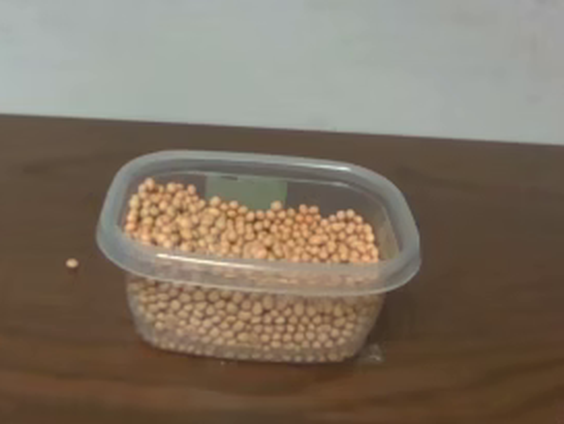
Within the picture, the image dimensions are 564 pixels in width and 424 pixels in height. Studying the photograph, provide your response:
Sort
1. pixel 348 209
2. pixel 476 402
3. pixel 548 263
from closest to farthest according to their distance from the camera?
1. pixel 476 402
2. pixel 348 209
3. pixel 548 263

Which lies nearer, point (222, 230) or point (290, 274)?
point (290, 274)

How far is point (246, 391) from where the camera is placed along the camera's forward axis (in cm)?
33.0

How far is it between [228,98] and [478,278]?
10.93 inches

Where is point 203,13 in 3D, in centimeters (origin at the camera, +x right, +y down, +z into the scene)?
(-6.7, -16.7, 56.5)

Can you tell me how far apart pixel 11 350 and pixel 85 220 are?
136 mm

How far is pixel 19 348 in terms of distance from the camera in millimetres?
337

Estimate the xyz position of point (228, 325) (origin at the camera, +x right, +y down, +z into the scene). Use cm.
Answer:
(-2.7, 5.6, 32.7)

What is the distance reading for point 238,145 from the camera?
58.3 cm

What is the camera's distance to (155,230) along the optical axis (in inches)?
13.25

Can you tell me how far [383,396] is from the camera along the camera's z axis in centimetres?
33.9

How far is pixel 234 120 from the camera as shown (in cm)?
61.6

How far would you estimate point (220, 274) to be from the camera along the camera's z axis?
29.9 cm

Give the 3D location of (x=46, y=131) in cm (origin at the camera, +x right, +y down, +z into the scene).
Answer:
(-20.7, -7.1, 57.3)

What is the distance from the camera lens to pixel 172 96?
59.8 centimetres

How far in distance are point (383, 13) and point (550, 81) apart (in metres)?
0.169

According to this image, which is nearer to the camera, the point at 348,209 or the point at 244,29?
the point at 348,209

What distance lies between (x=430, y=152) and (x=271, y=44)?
0.169 m

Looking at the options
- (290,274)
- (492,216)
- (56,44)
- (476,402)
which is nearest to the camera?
(290,274)

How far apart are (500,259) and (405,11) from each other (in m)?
0.237

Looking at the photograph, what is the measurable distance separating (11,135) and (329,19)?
0.289 meters

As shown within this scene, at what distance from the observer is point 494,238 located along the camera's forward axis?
0.489 m

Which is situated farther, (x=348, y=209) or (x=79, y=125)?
(x=79, y=125)
